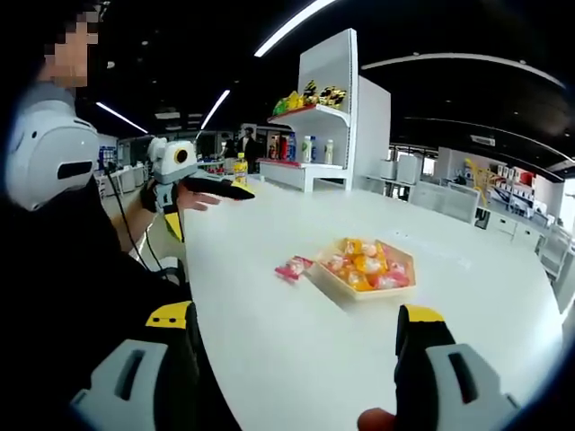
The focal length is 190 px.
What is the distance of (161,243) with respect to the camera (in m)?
1.835

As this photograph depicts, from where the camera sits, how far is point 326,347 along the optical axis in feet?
0.635

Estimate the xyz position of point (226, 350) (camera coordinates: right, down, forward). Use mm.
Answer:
(-83, 163, 176)

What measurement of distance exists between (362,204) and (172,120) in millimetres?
6918

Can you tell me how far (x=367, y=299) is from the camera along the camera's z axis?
279mm

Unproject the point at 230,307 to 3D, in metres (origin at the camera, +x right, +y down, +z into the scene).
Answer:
(-0.098, 0.137, 0.249)

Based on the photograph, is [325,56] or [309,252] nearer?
[309,252]

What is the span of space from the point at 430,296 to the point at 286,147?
1391 millimetres

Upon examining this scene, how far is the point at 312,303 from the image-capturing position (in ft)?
0.899

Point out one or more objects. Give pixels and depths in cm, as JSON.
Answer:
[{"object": "white shelf", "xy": [310, 112], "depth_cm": 106.8}, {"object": "counter", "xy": [297, 359], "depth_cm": 17.5}, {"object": "loose marshmallow", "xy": [293, 268], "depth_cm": 32.8}]

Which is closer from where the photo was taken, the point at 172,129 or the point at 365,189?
the point at 365,189

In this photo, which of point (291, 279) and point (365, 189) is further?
point (365, 189)

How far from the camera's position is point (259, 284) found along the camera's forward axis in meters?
0.311

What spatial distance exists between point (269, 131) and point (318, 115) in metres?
5.833

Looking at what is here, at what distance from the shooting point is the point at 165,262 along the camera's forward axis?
1.441ft

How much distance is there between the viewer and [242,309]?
0.817ft

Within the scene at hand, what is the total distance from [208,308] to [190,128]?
7.053m

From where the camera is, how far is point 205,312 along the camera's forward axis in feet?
0.752
